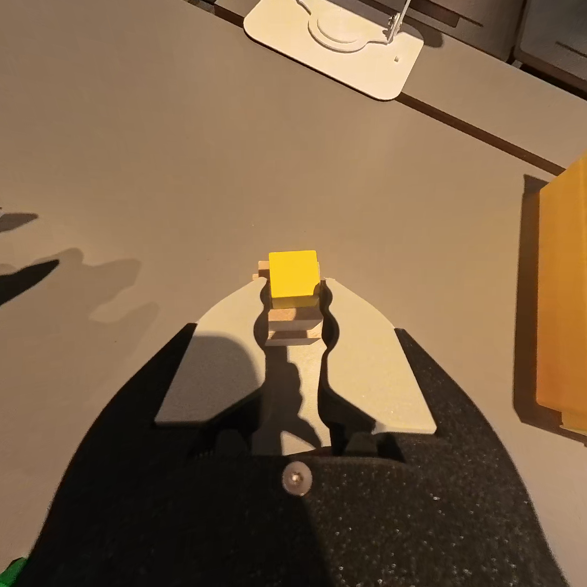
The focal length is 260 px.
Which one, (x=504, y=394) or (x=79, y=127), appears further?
(x=79, y=127)

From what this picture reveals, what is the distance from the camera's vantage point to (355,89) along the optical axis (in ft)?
1.112

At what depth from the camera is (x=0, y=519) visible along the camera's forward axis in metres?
0.176

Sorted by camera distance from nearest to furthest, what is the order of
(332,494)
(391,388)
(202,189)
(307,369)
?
(332,494)
(391,388)
(307,369)
(202,189)

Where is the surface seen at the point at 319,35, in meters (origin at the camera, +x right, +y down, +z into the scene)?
(0.034, -0.343, 0.351)

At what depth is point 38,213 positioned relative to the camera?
242 millimetres

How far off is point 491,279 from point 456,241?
0.181 ft

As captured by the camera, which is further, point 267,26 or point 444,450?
point 267,26

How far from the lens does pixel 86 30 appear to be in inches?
12.32

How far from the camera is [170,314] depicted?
0.756ft

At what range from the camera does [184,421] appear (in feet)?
0.201

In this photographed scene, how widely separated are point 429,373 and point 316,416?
0.169m

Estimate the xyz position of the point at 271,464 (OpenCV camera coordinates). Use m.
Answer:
(-0.004, 0.033, 0.050)

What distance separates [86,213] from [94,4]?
0.963 feet

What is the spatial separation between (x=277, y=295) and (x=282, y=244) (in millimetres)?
145

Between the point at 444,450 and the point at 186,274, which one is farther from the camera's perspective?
the point at 186,274

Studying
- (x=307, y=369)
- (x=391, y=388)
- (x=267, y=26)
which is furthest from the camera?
(x=267, y=26)

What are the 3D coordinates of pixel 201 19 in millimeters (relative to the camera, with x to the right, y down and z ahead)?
(-120, -354, 343)

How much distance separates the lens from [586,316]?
0.738ft

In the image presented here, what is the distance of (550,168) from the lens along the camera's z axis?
0.346m

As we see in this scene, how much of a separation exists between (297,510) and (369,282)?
9.38 inches

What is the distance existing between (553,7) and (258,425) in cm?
219.7

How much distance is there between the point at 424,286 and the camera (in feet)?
0.888
